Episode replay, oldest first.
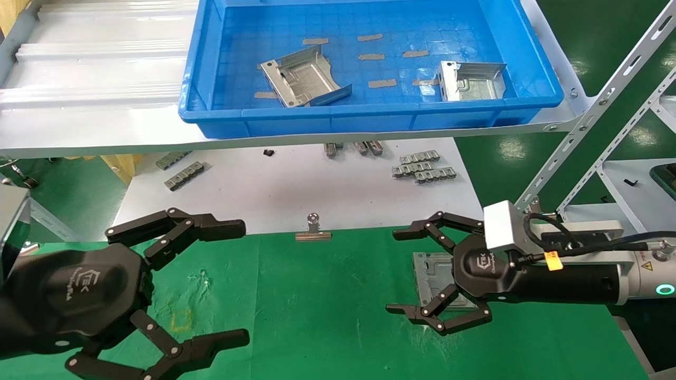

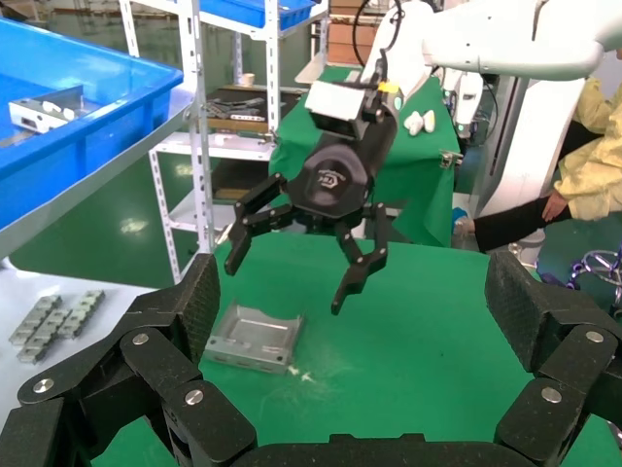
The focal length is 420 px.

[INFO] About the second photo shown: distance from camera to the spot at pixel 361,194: 37.0 centimeters
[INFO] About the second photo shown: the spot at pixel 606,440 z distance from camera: 43.7 centimeters
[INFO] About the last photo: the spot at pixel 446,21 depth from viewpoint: 47.1 centimeters
